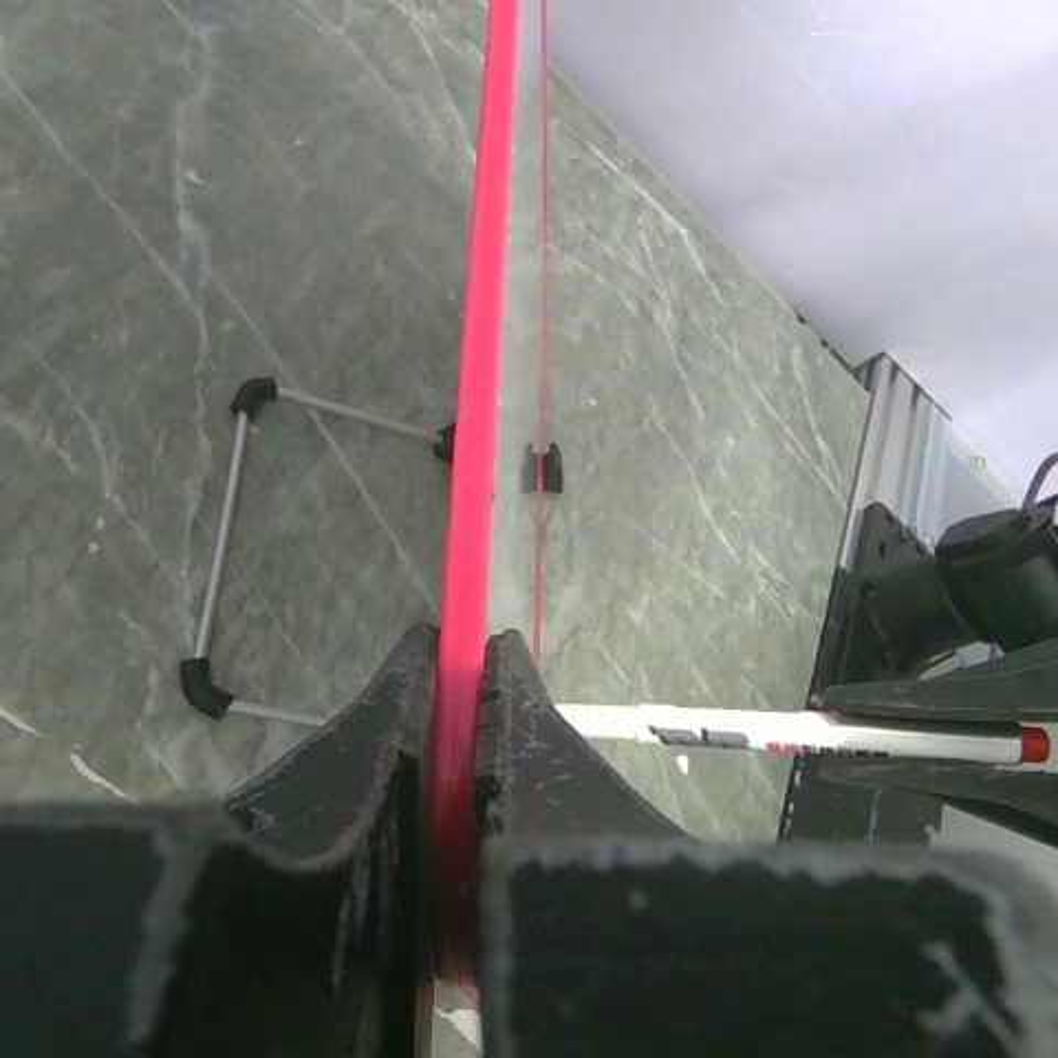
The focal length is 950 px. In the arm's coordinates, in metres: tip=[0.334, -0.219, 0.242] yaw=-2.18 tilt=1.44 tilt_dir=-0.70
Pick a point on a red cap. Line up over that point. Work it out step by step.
Red cap: at (1034, 739)
Going straight down, the gripper lands at: (102, 875)
Gap right in the picture ≈ 0.152 m
Gap up in the picture ≈ 0.011 m
Picture right, in the arm's axes = (cos(yaw), sin(yaw)) = (cos(-2.18), sin(-2.18)) = (-0.572, -0.820)
Picture up, in the arm's axes = (-sin(yaw), cos(yaw)) = (0.820, -0.572)
Move = gap right × picture right + gap up × picture up = 0.152 × (-0.572, -0.820) + 0.011 × (0.820, -0.572) = (-0.078, -0.131) m
Goal = tip + move = (0.334, -0.219) + (-0.078, -0.131) = (0.256, -0.350) m
Length of the move = √((-0.078)² + (-0.131)²) = 0.152 m
Lined up before moving (within 0.02 m)? 0.152 ≥ 0.02, so no
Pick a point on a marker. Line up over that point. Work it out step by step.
Marker: at (657, 726)
Going straight down, the gripper lands at: (102, 875)
Gap right in the picture ≈ 0.085 m
Gap up in the picture ≈ 0.017 m
Picture right, in the arm's axes = (cos(yaw), sin(yaw)) = (cos(-2.18), sin(-2.18)) = (-0.572, -0.820)
Picture up, in the arm's axes = (-sin(yaw), cos(yaw)) = (0.820, -0.572)
Move = gap right × picture right + gap up × picture up = 0.085 × (-0.572, -0.820) + 0.017 × (0.820, -0.572) = (-0.035, -0.079) m
Goal = tip + move = (0.334, -0.219) + (-0.035, -0.079) = (0.299, -0.298) m
Length of the move = √((-0.035)² + (-0.079)²) = 0.086 m
Lined up before moving (within 0.02 m)? 0.086 ≥ 0.02, so no
